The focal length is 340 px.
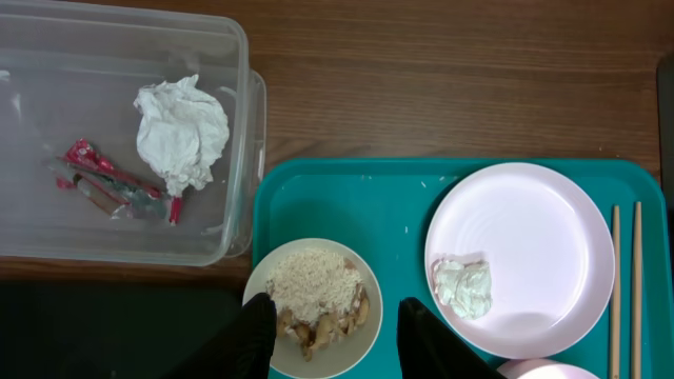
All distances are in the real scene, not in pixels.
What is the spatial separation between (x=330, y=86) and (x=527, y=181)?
8.72 inches

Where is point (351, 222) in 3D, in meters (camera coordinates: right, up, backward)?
(0.012, -0.032, -0.344)

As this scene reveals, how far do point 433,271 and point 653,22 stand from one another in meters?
0.372

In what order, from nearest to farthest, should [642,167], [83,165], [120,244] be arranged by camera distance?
[83,165]
[120,244]
[642,167]

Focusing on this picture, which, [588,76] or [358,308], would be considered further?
[588,76]

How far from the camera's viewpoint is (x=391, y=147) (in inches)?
13.94

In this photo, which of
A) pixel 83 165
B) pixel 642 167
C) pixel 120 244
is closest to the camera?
pixel 83 165

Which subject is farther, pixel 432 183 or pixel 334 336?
pixel 432 183

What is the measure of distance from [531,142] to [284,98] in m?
0.264

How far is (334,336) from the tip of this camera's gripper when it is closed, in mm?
241

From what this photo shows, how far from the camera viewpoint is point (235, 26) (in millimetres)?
253

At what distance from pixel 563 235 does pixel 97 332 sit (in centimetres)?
47.1

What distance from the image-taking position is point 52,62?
1.127 ft

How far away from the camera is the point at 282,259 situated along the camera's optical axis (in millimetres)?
321

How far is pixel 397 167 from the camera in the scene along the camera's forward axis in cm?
34.3

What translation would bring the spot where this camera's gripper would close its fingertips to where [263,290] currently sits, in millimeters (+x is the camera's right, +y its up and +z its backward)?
(-70, -60, -228)

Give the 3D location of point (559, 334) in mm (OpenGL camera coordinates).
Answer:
(216, -141, -331)

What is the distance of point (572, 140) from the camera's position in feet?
1.186

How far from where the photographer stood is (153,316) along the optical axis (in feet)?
1.079

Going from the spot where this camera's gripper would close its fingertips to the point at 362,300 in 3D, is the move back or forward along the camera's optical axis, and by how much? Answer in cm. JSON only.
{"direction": "forward", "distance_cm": 22.3}

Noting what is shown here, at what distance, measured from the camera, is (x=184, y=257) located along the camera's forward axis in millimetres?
245

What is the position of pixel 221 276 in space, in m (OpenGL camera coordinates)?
(-0.116, -0.085, -0.338)

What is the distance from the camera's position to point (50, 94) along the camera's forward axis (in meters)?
0.345

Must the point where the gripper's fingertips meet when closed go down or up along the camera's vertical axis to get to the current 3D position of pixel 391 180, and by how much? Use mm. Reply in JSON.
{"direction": "up", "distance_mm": 44}

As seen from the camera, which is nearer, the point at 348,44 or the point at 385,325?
the point at 385,325

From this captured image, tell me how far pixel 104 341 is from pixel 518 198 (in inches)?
16.95

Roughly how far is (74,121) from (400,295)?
1.224 feet
